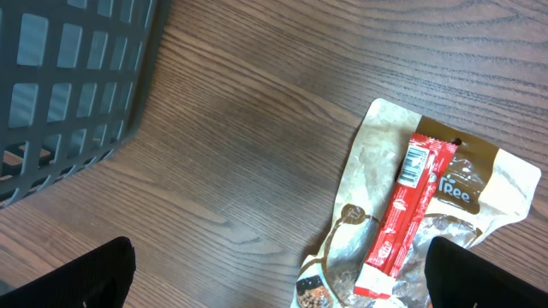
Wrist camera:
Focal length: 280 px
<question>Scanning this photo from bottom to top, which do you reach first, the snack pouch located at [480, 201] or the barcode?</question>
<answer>the snack pouch</answer>
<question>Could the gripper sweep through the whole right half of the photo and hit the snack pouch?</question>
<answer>yes</answer>
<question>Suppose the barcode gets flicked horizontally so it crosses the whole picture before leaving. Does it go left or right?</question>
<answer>left</answer>
